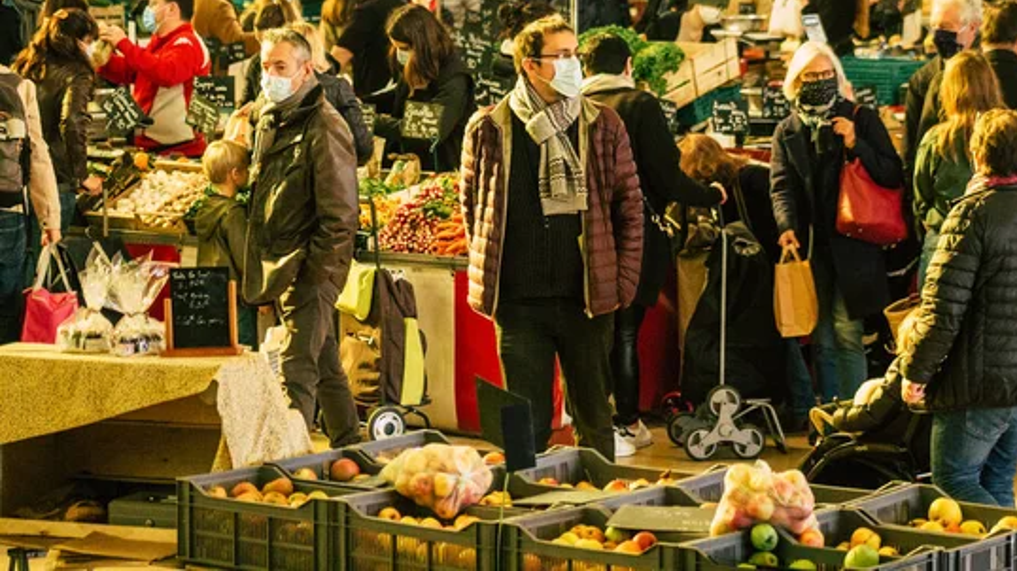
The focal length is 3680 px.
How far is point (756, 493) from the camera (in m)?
7.40
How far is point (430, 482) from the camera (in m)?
8.05
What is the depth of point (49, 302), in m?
12.51
